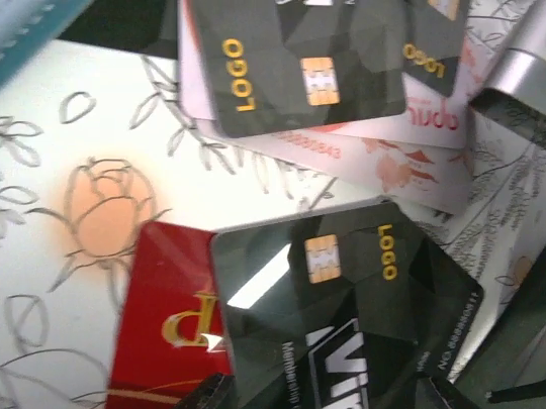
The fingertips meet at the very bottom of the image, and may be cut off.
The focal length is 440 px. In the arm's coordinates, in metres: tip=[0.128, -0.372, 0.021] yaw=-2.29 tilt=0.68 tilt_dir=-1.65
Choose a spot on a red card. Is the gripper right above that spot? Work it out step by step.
Red card: at (171, 352)
Going straight down, the gripper lands at: (297, 379)
Error right in the image ≈ -0.030 m
Error up in the image ≈ 0.011 m
Image right, in the arm's axes = (cos(yaw), sin(yaw)) = (cos(-2.29), sin(-2.29)) = (-0.659, -0.752)
Image up, in the arm's axes = (-sin(yaw), cos(yaw)) = (0.752, -0.659)
Move = error right × image right + error up × image up = -0.030 × (-0.659, -0.752) + 0.011 × (0.752, -0.659) = (0.028, 0.015) m
Target = tip + move = (0.128, -0.372) + (0.028, 0.015) = (0.156, -0.357) m
Length of the move = √(0.028² + 0.015²) = 0.032 m
Lined up (within 0.02 m)? 0.032 ≥ 0.02, so no
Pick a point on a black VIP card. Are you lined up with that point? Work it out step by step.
Black VIP card: at (349, 300)
Going straight down, the gripper lands at: (297, 379)
Error right in the image ≈ 0.015 m
Error up in the image ≈ 0.017 m
Image right, in the arm's axes = (cos(yaw), sin(yaw)) = (cos(-2.29), sin(-2.29)) = (-0.659, -0.752)
Image up, in the arm's axes = (-sin(yaw), cos(yaw)) = (0.752, -0.659)
Move = error right × image right + error up × image up = 0.015 × (-0.659, -0.752) + 0.017 × (0.752, -0.659) = (0.003, -0.022) m
Target = tip + move = (0.128, -0.372) + (0.003, -0.022) = (0.131, -0.394) m
Length of the move = √(0.003² + (-0.022)²) = 0.022 m
Lined up (within 0.02 m)? 0.022 ≥ 0.02, so no
